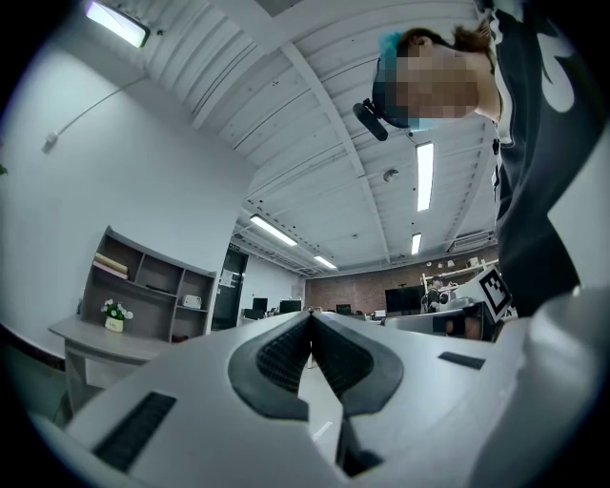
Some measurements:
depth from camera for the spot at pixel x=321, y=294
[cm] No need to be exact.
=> I'd estimate 530 centimeters.
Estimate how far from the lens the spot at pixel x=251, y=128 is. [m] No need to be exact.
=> The spot at pixel x=251, y=128 sits about 1.42 meters away.
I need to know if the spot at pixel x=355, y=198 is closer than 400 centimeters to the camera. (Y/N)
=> Y
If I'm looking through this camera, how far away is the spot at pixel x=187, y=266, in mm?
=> Roughly 924 millimeters.
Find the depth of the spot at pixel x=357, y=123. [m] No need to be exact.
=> The camera is 1.34 meters from the spot at pixel x=357, y=123.
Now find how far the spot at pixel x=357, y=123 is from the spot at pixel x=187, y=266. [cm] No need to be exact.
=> Somewhere around 224 centimeters.
